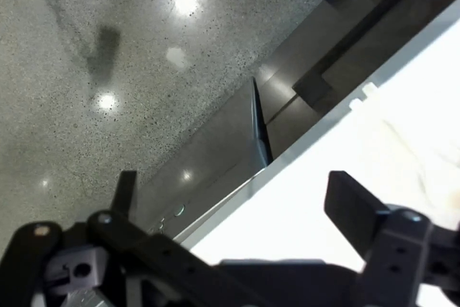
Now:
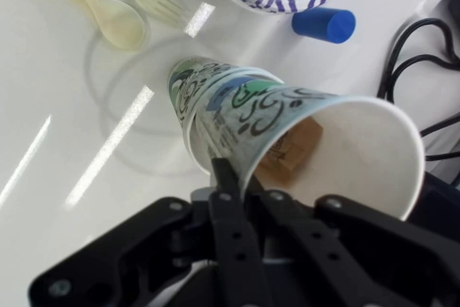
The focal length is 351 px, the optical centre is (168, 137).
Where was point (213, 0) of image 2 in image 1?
out of view
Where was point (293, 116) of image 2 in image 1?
out of view
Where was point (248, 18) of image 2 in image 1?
out of view
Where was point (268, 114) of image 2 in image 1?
out of view
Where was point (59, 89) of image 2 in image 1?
hidden
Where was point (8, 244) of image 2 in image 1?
out of view
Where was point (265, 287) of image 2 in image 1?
on the gripper
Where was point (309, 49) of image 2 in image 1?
out of view
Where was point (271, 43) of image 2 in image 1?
out of view
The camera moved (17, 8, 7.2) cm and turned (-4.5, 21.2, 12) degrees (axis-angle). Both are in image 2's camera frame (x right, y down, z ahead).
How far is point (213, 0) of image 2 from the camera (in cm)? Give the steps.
Same point in image 1: out of view, so can't triangulate
Estimated depth ≈ 33.8 cm
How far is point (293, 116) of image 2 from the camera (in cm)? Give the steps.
Same point in image 1: out of view, so can't triangulate
Estimated depth ≈ 14.0 cm
